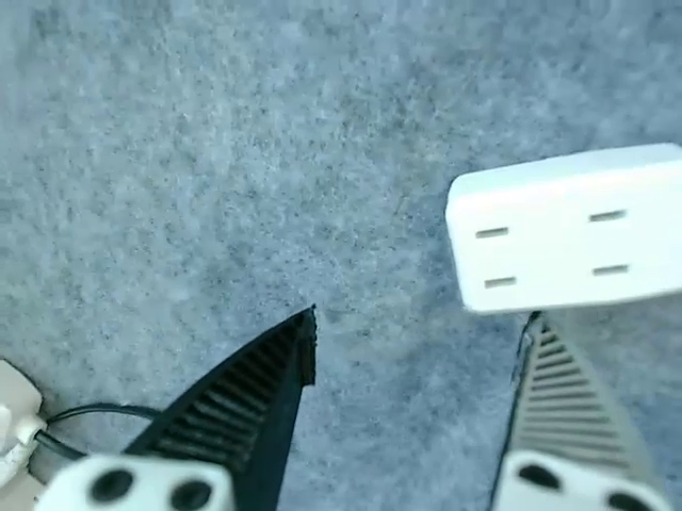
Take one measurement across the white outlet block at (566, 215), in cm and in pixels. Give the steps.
Real size ≈ 3.4 cm
Opposite edges: (561, 157), (576, 304)
Apparent size = √((576 − 561)² + (304 − 157)²) = 148 px
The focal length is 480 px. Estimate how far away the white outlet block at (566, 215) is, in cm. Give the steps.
Distance = focal length × real size / apparent size = 480 × 3.4 / 148 = 11.0 cm
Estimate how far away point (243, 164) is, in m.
0.142
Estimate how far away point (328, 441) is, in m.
0.176
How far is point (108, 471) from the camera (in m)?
0.074
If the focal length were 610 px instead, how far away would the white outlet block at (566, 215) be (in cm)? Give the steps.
Distance = focal length × real size / apparent size = 610 × 3.4 / 148 = 14.0 cm
